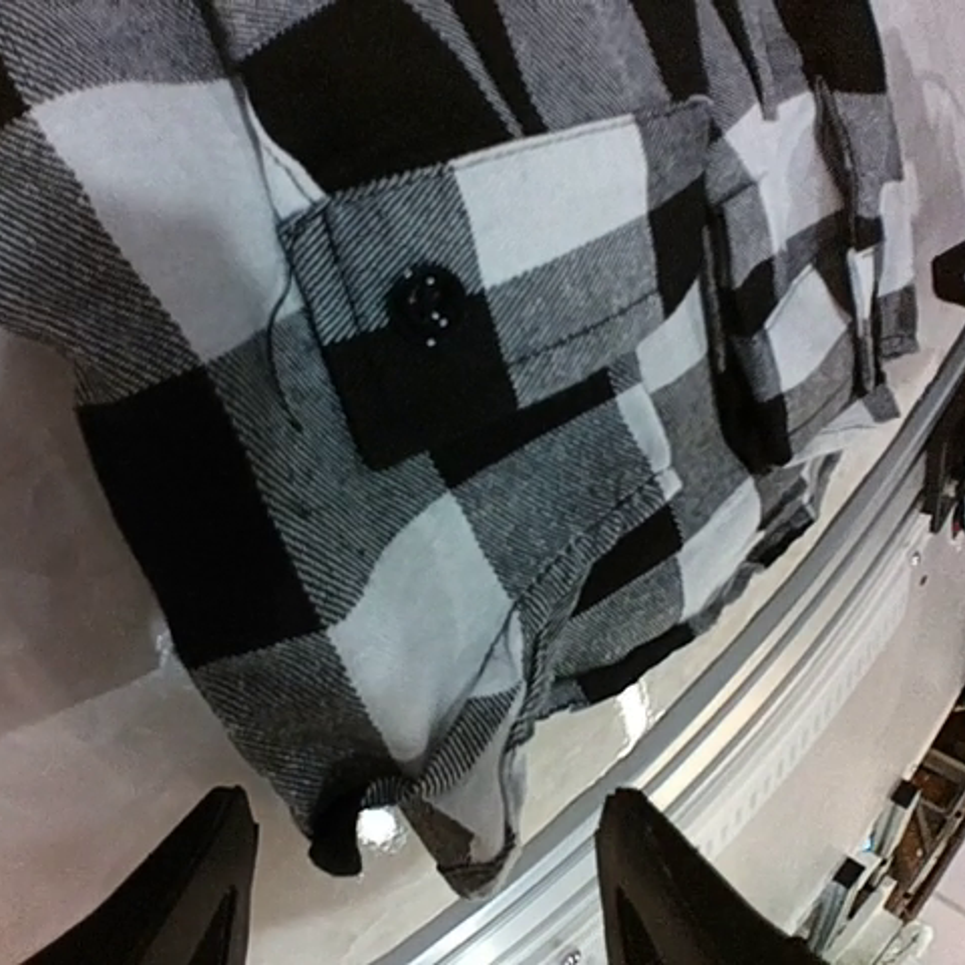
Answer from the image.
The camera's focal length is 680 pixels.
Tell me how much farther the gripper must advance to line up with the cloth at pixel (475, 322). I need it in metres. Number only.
0.045
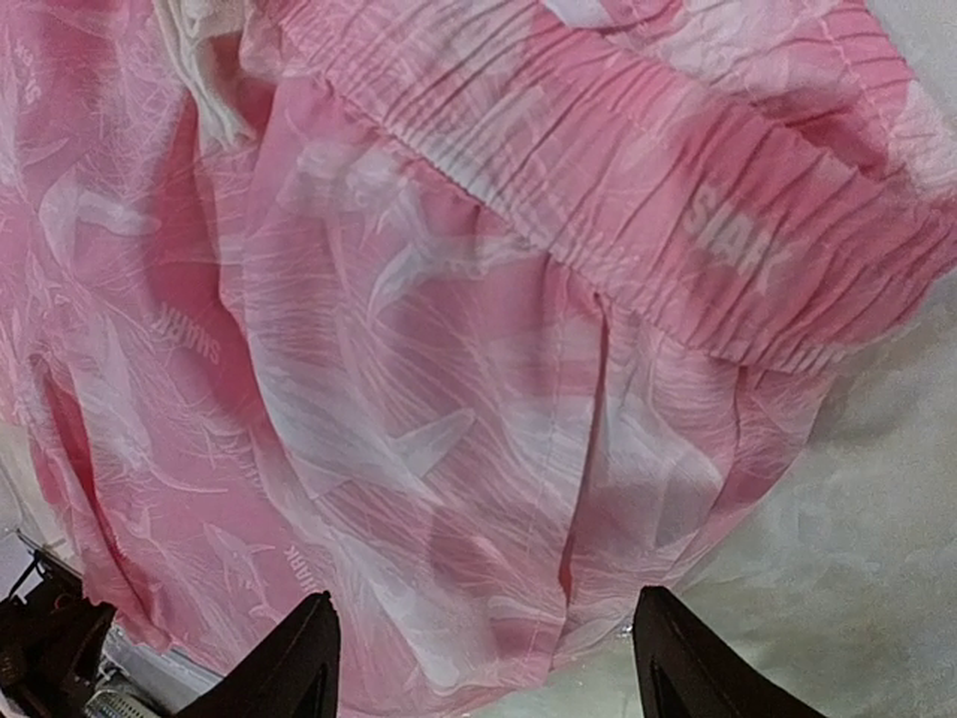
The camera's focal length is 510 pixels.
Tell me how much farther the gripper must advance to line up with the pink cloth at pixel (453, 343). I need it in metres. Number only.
0.037
